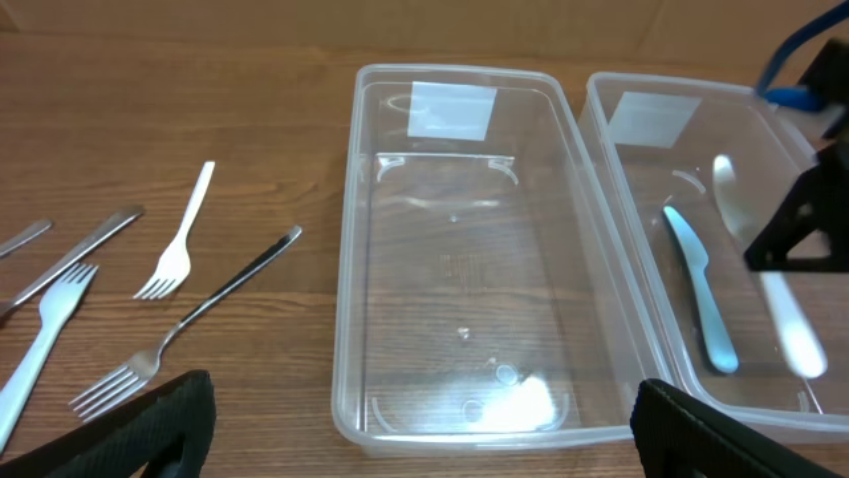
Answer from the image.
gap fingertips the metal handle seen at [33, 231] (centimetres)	43.2
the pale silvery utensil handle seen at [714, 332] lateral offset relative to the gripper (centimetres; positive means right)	24.1
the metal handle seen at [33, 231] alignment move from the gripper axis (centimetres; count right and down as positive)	(-33.6, 8.2)
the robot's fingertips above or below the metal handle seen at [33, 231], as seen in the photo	below
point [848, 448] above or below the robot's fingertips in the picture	below
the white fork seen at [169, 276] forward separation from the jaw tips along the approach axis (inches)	9.0
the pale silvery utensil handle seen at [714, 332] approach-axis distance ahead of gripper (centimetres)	21.5
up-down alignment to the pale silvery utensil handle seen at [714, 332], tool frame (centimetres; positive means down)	15.3
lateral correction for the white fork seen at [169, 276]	left
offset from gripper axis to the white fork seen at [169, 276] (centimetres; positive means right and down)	(-20.9, 10.9)
